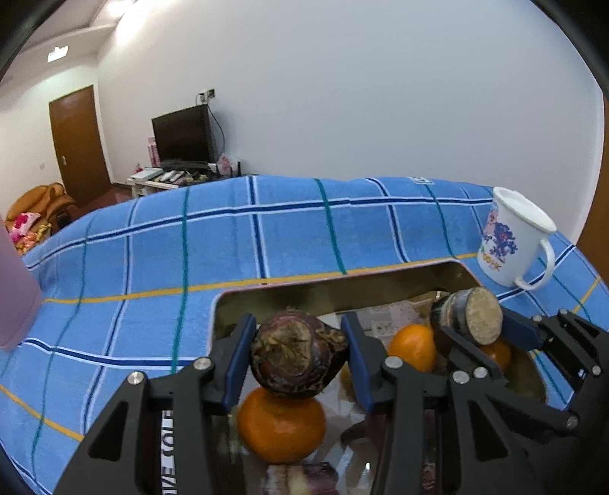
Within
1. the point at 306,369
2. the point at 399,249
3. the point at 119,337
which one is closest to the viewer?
the point at 306,369

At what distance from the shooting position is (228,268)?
0.728ft

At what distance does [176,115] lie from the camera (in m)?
1.35

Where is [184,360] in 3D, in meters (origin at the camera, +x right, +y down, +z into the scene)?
(-0.086, 0.076, 0.150)

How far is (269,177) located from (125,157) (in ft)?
11.25

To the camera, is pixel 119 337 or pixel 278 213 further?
pixel 278 213

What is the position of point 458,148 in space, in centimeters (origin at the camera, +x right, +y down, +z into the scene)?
(75.0, -52.6, 80.4)

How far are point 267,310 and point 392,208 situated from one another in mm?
186

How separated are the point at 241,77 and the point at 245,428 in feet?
5.42

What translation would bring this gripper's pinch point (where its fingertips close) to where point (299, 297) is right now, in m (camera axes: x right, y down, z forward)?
(0.001, -0.008, 0.033)

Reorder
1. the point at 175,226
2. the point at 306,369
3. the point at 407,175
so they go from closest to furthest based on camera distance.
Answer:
the point at 306,369
the point at 175,226
the point at 407,175

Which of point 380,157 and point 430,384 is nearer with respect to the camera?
point 430,384

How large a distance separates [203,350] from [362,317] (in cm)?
13.0

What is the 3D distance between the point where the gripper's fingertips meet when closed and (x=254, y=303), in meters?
0.04

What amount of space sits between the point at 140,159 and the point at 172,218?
2.88m

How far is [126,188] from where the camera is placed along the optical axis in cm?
281.1

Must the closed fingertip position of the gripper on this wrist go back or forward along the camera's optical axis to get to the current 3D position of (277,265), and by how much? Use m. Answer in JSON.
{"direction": "forward", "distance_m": 0.098}

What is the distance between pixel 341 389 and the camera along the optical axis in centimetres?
13.7

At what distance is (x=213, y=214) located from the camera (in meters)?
0.24

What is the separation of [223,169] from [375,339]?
1.52 metres

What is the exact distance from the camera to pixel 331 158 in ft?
3.91

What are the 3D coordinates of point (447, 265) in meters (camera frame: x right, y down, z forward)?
(0.128, 0.004, 0.170)

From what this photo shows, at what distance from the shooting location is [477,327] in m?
0.10

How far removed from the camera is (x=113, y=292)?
20.0 cm

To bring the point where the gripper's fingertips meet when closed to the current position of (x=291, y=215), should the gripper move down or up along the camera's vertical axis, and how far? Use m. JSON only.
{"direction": "up", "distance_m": 0.083}

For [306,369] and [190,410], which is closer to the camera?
[190,410]

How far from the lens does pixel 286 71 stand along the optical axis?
98.5 cm
